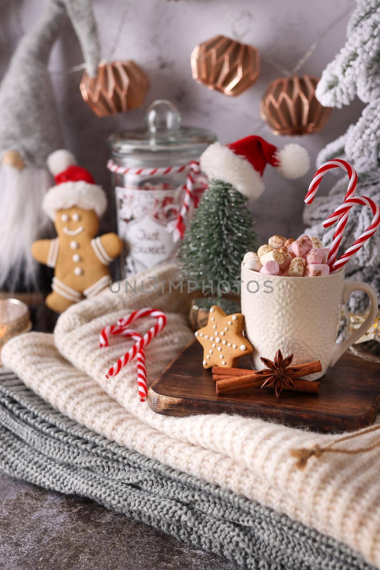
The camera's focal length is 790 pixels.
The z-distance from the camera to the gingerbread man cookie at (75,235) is 0.824 m.
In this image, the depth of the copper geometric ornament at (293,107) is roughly 0.770 m.
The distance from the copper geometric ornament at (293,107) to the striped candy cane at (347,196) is 0.194 m.
